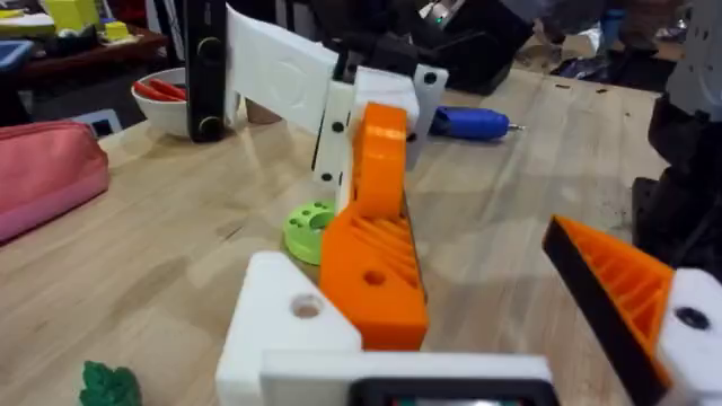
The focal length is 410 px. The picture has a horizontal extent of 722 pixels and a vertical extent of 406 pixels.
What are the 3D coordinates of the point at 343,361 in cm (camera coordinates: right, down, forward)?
(-0.4, 3.7, 10.0)

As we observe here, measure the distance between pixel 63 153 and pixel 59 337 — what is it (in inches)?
8.92

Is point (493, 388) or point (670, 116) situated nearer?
point (493, 388)

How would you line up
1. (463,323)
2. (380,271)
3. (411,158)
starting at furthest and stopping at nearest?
1. (463,323)
2. (411,158)
3. (380,271)

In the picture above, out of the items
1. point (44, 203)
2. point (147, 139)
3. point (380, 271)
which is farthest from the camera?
point (147, 139)

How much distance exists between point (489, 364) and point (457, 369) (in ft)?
0.035

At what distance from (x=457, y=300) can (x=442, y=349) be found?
0.182ft

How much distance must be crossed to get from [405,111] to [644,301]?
127 mm

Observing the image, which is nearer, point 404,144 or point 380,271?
point 380,271

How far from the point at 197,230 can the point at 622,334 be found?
39.7cm

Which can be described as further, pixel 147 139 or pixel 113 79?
pixel 113 79

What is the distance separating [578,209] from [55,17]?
1.648 m

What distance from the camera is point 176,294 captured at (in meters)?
0.371

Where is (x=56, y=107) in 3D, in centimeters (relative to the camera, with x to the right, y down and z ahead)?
(-209.6, -69.3, 286.1)

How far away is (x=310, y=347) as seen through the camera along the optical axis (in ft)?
0.419

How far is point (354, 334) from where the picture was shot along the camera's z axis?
0.122 m

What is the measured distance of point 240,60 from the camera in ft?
0.981

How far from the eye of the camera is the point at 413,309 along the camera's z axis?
0.458ft

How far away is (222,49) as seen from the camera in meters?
0.302

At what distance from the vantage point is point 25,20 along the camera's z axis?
139.8 centimetres

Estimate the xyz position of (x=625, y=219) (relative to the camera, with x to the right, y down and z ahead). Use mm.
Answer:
(309, 14, 474)

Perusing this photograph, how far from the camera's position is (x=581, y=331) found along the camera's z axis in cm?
34.7

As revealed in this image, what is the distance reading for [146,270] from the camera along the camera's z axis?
39.5 centimetres
